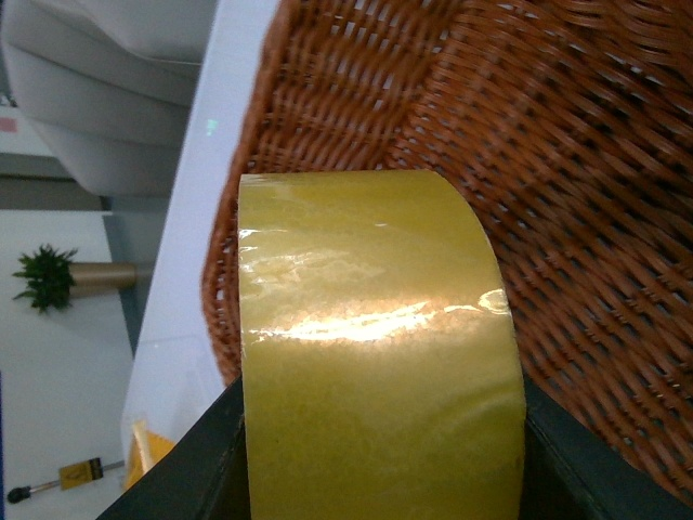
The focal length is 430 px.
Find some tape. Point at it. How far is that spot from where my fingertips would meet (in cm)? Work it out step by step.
Where the fingertips would meet: at (380, 361), depth ≈ 10.0 cm
Tape: at (374, 347), depth ≈ 7.3 cm
Forward = object depth − fingertip depth = 7.3 − 10.0 = -2.7 cm
Right of the fingertips ≈ -0.3 cm
Down from the fingertips ≈ -0.9 cm
Straight-line distance = √(forward² + right² + down²) = √((-2.7)² + (-0.3)² + (-0.9)²) = 2.9 cm
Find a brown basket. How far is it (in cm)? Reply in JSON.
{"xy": [563, 163], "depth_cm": 13.5}
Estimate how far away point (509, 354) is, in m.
0.075
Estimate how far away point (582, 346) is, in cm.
13.5
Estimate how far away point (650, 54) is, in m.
0.110
